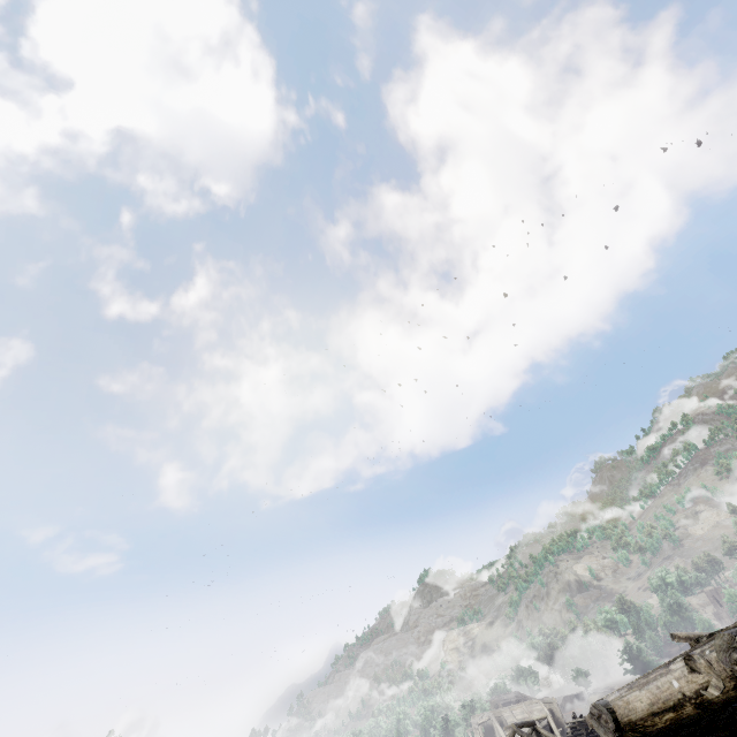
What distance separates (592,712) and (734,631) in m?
2.00

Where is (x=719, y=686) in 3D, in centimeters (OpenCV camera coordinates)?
(323, 293, 339)

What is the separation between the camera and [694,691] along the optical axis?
11.6 ft

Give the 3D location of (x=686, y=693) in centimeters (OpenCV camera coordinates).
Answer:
(311, 318, 360)

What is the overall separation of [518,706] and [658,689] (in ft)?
222

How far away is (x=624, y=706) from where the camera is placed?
13.3ft

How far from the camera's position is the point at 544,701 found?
5206 centimetres

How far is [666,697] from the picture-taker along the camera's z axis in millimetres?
3730

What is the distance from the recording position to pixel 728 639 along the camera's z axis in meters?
3.23

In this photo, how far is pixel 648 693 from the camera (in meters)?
3.88

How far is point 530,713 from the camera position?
49906 millimetres

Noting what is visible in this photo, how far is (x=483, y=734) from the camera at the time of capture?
165 ft

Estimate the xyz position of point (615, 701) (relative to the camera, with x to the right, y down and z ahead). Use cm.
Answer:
(279, 376, 416)

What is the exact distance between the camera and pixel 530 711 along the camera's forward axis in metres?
50.8
